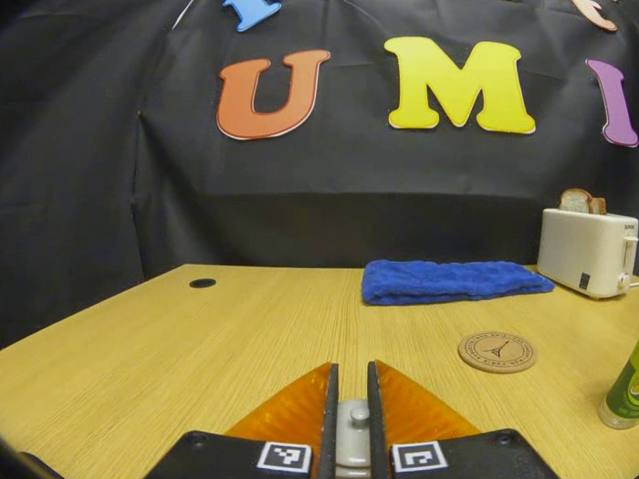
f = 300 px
What's the 3D distance the point at <355, 36> to the point at <260, 48>, in millimeters? Answer: About 265 mm.
how far is the teapot lid located at <352, 448> from the point at <257, 321> in real life
Measure in millimeters. Answer: About 302 mm.
How far away does the teapot lid located at <352, 448> sit from the point where this was shot, in millimeters? Answer: About 77 mm.
the point at <260, 48> or the point at <500, 384> nearer to camera Answer: The point at <500, 384>.
